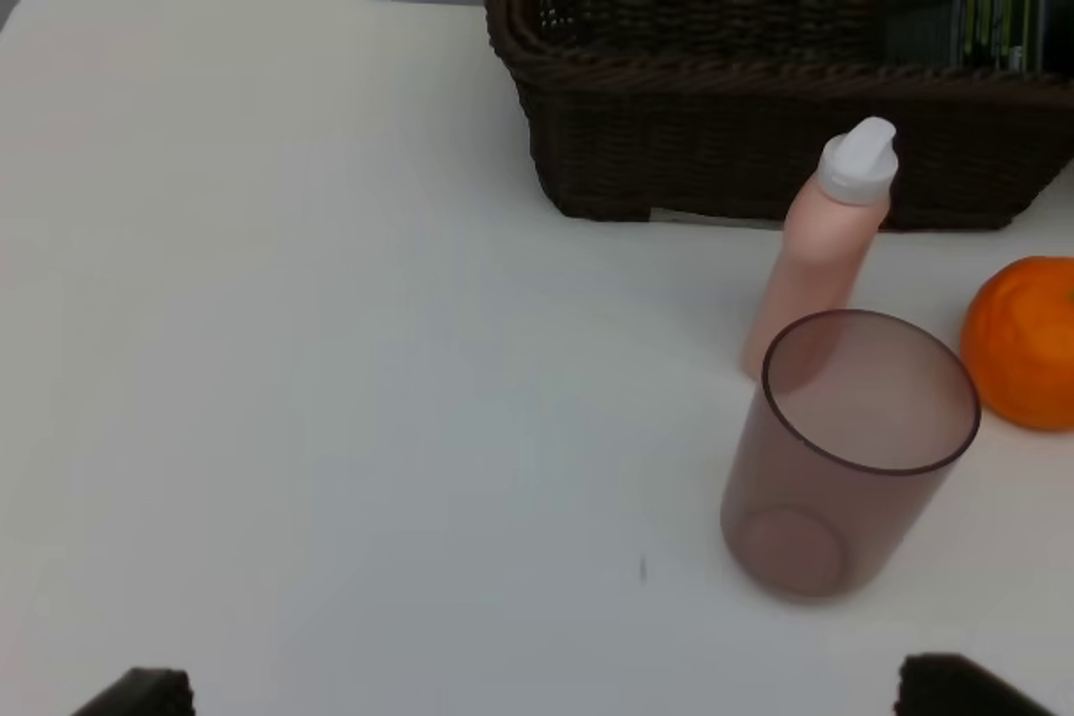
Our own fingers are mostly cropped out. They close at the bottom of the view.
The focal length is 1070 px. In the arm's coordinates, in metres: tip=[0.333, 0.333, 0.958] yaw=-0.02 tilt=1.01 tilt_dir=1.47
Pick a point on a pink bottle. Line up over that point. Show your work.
Pink bottle: at (834, 217)
Spot straight below the gripper: below the picture
Error right in the picture ≈ 0.138 m
Error up in the picture ≈ 0.247 m
Picture right, in the arm's axes = (cos(yaw), sin(yaw)) = (cos(-0.02), sin(-0.02)) = (1.000, -0.020)
Picture up, in the arm's axes = (-sin(yaw), cos(yaw)) = (0.020, 1.000)
Move = error right · picture right + error up · picture up = 0.138 · (1.000, -0.020) + 0.247 · (0.020, 1.000) = (0.143, 0.244) m
New position = tip + move = (0.333, 0.333) + (0.143, 0.244) = (0.476, 0.577) m
Distance to move = √(0.143² + 0.244²) = 0.283 m
Lined up to begin with (within 0.02 m)? 0.283 ≥ 0.02, so no
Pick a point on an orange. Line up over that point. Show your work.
Orange: at (1016, 347)
Spot straight below the gripper: below the picture
Error right in the picture ≈ 0.225 m
Error up in the picture ≈ 0.227 m
Picture right, in the arm's axes = (cos(yaw), sin(yaw)) = (cos(-0.02), sin(-0.02)) = (1.000, -0.020)
Picture up, in the arm's axes = (-sin(yaw), cos(yaw)) = (0.020, 1.000)
Move = error right · picture right + error up · picture up = 0.225 · (1.000, -0.020) + 0.227 · (0.020, 1.000) = (0.230, 0.223) m
New position = tip + move = (0.333, 0.333) + (0.230, 0.223) = (0.563, 0.556) m
Distance to move = √(0.230² + 0.223²) = 0.320 m
Lined up to begin with (within 0.02 m)? 0.320 ≥ 0.02, so no
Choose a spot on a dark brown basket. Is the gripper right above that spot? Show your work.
Dark brown basket: at (705, 107)
Spot straight below the gripper: below the picture
Error right in the picture ≈ 0.102 m
Error up in the picture ≈ 0.324 m
Picture right, in the arm's axes = (cos(yaw), sin(yaw)) = (cos(-0.02), sin(-0.02)) = (1.000, -0.020)
Picture up, in the arm's axes = (-sin(yaw), cos(yaw)) = (0.020, 1.000)
Move = error right · picture right + error up · picture up = 0.102 · (1.000, -0.020) + 0.324 · (0.020, 1.000) = (0.108, 0.322) m
New position = tip + move = (0.333, 0.333) + (0.108, 0.322) = (0.441, 0.655) m
Distance to move = √(0.108² + 0.322²) = 0.340 m
Lined up (within 0.02 m)? 0.340 ≥ 0.02, so no
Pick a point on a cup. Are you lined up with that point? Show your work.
Cup: at (863, 418)
Spot straight below the gripper: below the picture
Error right in the picture ≈ 0.143 m
Error up in the picture ≈ 0.172 m
Picture right, in the arm's axes = (cos(yaw), sin(yaw)) = (cos(-0.02), sin(-0.02)) = (1.000, -0.020)
Picture up, in the arm's axes = (-sin(yaw), cos(yaw)) = (0.020, 1.000)
Move = error right · picture right + error up · picture up = 0.143 · (1.000, -0.020) + 0.172 · (0.020, 1.000) = (0.146, 0.169) m
New position = tip + move = (0.333, 0.333) + (0.146, 0.169) = (0.479, 0.502) m
Distance to move = √(0.146² + 0.169²) = 0.223 m
Lined up (within 0.02 m)? 0.223 ≥ 0.02, so no
